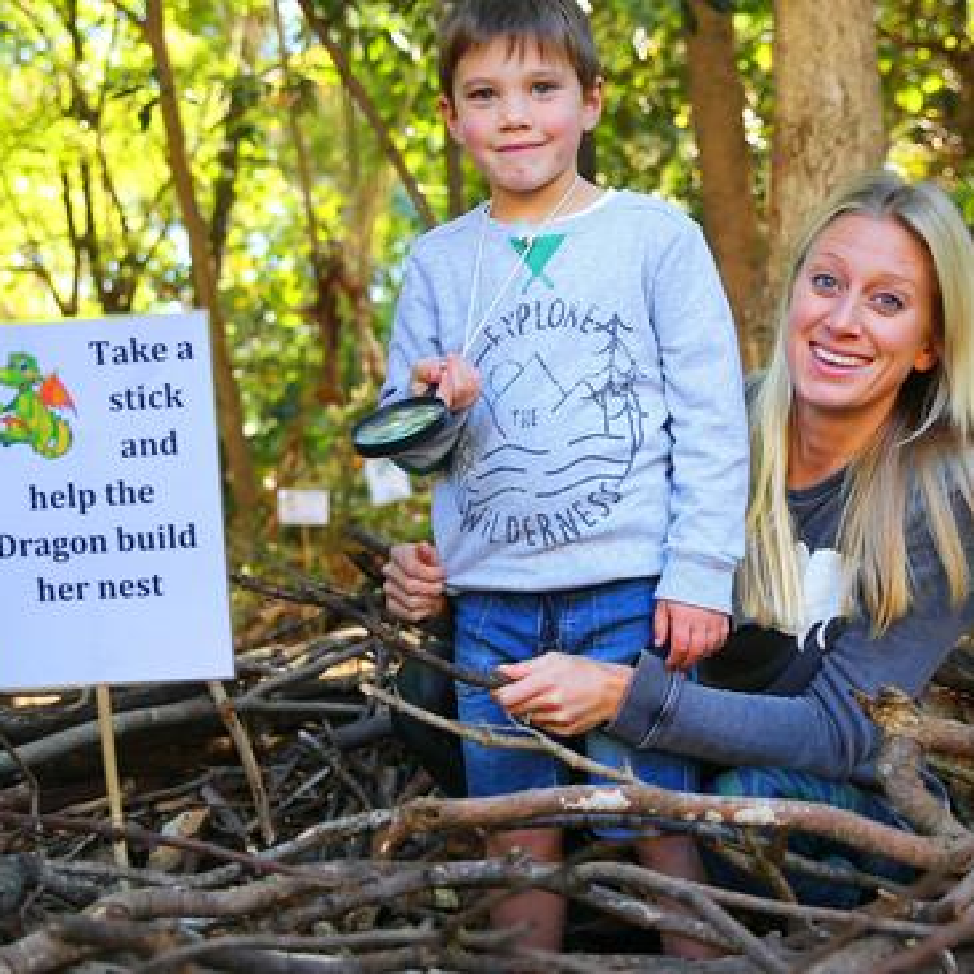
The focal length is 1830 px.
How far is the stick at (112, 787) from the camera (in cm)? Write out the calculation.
Edges: (101, 684), (123, 867)
Actual size ≈ 30.0 cm
Size in the image = √((123 - 101)² + (867 - 684)²) = 184 px
Distance = focal length · actual size / size in the image = 1830 · 30.0 / 184 = 298.4 cm
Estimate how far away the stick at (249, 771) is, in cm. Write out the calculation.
Edges: (217, 680), (275, 839)
Actual size ≈ 30.2 cm
Size in the image = √((275 - 217)² + (839 - 680)²) = 169 px
Distance = focal length · actual size / size in the image = 1830 · 30.2 / 169 = 327.0 cm
